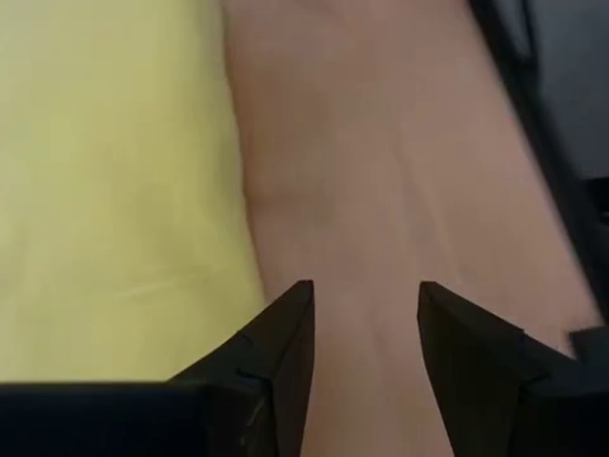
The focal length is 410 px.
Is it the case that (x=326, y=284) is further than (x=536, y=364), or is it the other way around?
(x=326, y=284)

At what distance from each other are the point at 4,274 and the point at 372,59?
0.21 metres

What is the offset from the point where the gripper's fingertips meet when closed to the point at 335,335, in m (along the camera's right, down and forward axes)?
(-0.005, 0.027, 0.072)

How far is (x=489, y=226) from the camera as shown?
19.7 cm

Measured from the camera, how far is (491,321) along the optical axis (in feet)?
0.26

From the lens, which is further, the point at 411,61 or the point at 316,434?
the point at 411,61

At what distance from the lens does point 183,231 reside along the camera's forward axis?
195 millimetres

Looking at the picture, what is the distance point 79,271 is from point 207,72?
0.12 metres

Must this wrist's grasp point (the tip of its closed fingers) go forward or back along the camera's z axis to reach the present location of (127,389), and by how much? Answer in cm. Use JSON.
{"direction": "back", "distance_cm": 7.0}

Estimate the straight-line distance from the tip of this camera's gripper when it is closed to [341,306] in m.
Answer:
0.08

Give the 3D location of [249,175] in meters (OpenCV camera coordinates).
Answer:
(-0.026, -0.026, 0.204)

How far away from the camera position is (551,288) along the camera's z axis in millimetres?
188

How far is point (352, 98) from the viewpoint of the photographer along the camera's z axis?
22.0cm

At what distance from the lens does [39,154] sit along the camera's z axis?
8.10 inches

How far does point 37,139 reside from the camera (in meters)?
0.21

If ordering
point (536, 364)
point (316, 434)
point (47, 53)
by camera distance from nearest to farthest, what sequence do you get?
1. point (536, 364)
2. point (316, 434)
3. point (47, 53)

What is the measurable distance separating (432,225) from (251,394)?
160mm

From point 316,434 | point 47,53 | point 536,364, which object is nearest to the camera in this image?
point 536,364

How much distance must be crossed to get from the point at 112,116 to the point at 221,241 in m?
0.09

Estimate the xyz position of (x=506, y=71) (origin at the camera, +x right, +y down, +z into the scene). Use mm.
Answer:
(116, -90, 227)

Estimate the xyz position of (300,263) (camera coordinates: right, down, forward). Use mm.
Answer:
(-2, 16, 190)

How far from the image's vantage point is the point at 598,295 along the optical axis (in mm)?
187

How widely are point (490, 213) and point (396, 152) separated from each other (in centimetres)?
5.7

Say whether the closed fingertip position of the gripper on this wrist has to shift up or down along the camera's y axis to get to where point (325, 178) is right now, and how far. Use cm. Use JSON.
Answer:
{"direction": "up", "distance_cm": 4.5}

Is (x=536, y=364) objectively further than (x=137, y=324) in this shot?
No

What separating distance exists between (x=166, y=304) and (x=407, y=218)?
0.386ft

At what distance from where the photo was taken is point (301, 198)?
0.658ft
